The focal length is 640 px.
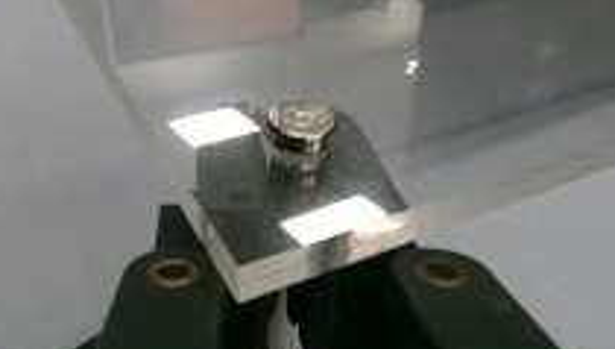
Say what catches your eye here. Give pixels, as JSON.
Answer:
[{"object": "round cap", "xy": [300, 124]}]

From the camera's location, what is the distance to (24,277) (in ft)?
0.394

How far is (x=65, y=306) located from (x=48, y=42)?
0.075 metres

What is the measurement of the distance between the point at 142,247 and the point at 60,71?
55 mm

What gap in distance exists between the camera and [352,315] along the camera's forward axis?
8.2 cm

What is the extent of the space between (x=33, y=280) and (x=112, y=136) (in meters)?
0.040

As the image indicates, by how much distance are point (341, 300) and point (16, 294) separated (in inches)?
2.78

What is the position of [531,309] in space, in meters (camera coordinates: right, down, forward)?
(0.046, 0.028, 0.145)

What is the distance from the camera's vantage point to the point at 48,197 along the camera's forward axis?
13.2cm

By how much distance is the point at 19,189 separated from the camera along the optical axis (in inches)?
5.15

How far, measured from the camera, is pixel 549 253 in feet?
0.508

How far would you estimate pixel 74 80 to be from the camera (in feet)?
0.501

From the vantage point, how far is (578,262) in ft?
0.510

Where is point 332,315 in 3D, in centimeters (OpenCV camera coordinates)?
(0.3, 1.7, 8.0)

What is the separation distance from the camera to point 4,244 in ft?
0.402
